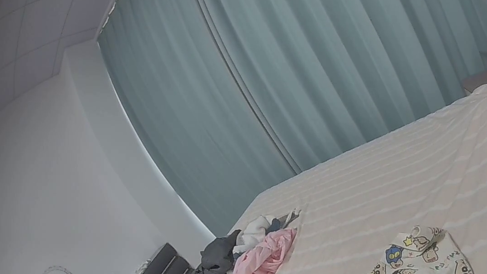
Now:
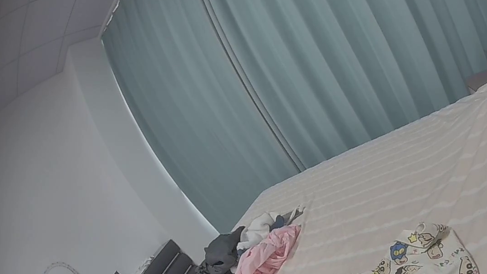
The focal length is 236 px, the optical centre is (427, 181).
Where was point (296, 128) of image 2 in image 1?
[291, 131]
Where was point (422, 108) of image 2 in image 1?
[418, 110]
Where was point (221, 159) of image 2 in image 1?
[217, 162]
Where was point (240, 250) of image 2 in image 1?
[236, 253]
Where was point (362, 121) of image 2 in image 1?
[357, 124]
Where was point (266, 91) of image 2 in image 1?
[262, 93]
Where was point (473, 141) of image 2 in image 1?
[468, 143]
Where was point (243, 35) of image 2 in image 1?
[238, 37]
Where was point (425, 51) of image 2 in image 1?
[420, 53]
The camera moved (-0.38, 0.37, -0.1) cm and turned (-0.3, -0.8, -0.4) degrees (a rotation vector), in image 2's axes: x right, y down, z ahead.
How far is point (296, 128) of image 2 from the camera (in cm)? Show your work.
Same point in image 1: (291, 131)
Lens distortion: too large to triangulate
Depth by eye: about 157.1 cm
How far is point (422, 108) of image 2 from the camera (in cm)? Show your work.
Same point in image 1: (418, 110)
Lens distortion: small
With the camera's turn undone = (418, 110) rotated by (0.3, 0.8, 0.4) degrees = (422, 109)
Disparity in y = 109 - 108 = 1 px, too small to triangulate
Depth by eye: about 156.9 cm
